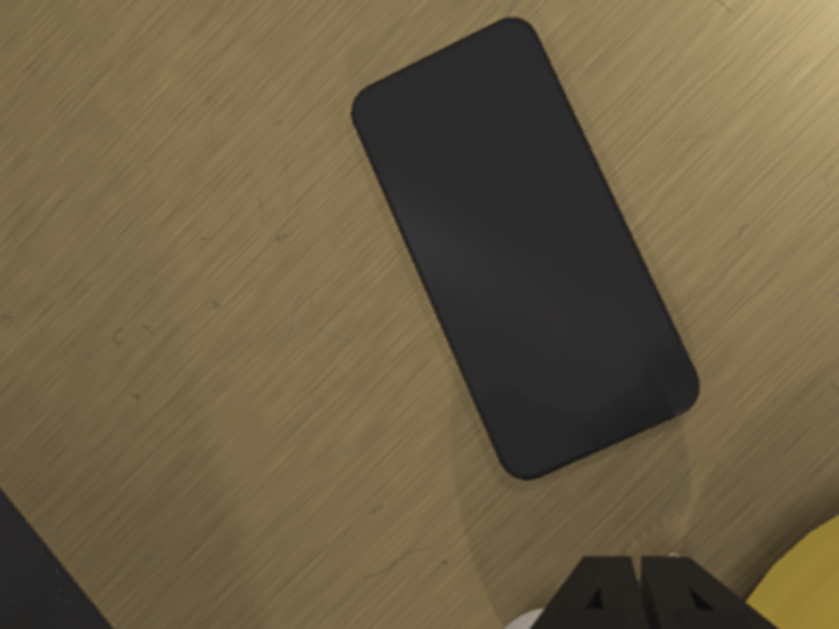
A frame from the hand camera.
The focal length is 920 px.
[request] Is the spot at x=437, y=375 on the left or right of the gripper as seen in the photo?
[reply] left
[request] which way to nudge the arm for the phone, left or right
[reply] left
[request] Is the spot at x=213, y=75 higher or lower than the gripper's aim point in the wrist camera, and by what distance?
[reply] up 2.1 centimeters
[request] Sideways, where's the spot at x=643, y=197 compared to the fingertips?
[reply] right 2.8 centimeters
